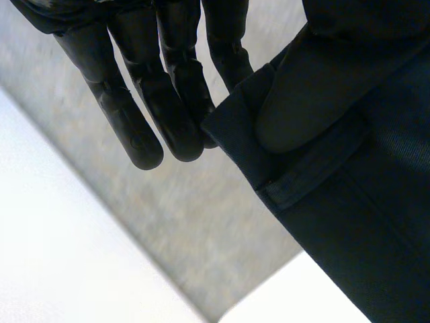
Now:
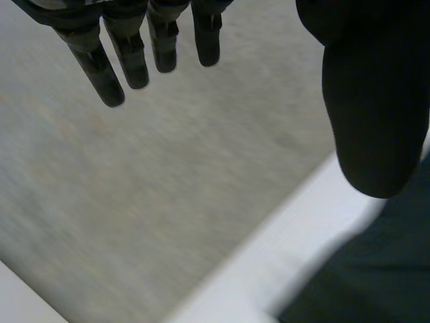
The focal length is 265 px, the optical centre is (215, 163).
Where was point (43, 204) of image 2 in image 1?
[157, 195]
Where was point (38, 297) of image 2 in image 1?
[153, 265]
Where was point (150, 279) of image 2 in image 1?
[235, 261]
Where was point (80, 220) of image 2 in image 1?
[184, 210]
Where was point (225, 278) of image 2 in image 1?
[299, 267]
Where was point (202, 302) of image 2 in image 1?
[278, 284]
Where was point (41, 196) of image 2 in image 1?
[156, 189]
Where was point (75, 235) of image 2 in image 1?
[180, 222]
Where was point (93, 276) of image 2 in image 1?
[191, 254]
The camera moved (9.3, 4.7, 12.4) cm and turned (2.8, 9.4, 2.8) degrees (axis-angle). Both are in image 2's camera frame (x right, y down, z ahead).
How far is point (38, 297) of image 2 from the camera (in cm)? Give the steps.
Same point in image 1: (153, 265)
Lens distortion: small
Without the rotation = (153, 265) rotated by (-2.8, -9.4, -2.8) degrees = (109, 290)
Shift in x = 109 - 38 = 71 px
Pixels from centre = 109 - 215 = -106 px
Depth = (focal length * move right - pixels from centre * move ahead) / shift = (265 * 9.3 - (-106) * 12.4) / 71 = (2464.5 - (-1314.4)) / 71 = 3778.9 / 71 = 53.2 cm
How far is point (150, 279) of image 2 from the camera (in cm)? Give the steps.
Same point in image 1: (235, 261)
Lens distortion: small
Without the rotation = (235, 261) rotated by (-2.8, -9.4, -2.8) degrees = (197, 276)
Shift in x = 197 - 150 = 47 px
Pixels from centre = 197 - 215 = -18 px
Depth = (focal length * move right - pixels from centre * move ahead) / shift = (265 * 9.3 - (-18) * 12.4) / 47 = (2464.5 - (-223.2)) / 47 = 2687.7 / 47 = 57.2 cm
